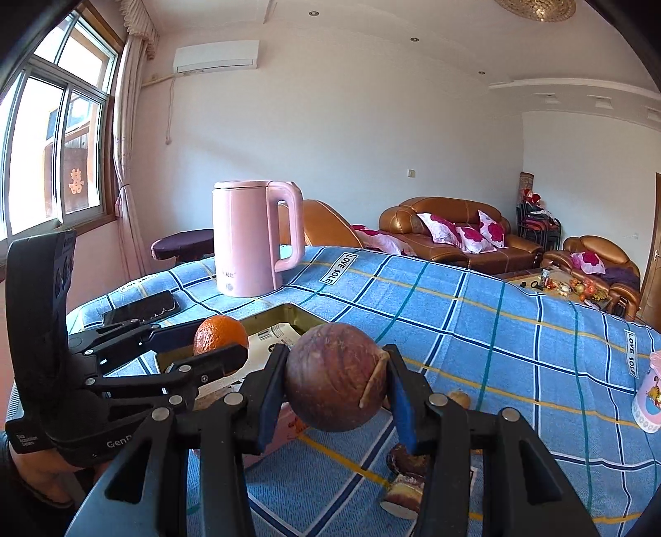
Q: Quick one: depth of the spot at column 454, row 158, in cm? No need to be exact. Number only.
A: 266
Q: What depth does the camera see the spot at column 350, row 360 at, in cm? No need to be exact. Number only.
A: 9
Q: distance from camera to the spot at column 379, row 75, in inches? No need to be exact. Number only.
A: 79
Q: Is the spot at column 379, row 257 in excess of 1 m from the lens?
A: No
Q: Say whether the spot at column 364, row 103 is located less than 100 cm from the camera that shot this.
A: No
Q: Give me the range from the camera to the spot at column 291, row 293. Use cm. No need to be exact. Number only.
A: 47
